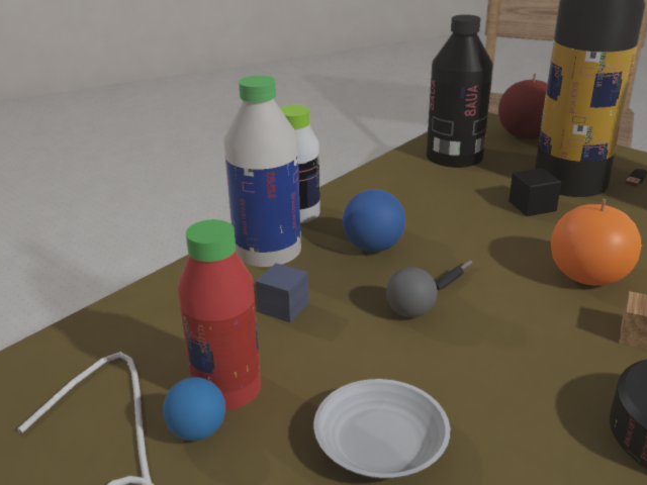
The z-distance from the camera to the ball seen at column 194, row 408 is 0.450 m.
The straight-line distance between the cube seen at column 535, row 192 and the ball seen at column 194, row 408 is 0.414 m.
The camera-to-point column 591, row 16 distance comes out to 0.670 m.
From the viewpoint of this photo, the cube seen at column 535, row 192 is 0.711 m away.
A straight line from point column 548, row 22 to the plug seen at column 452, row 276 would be 1.622 m long.
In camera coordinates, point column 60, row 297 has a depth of 2.107 m.
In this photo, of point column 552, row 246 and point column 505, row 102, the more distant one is point column 505, row 102.
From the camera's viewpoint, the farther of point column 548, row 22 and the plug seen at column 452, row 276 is point column 548, row 22.
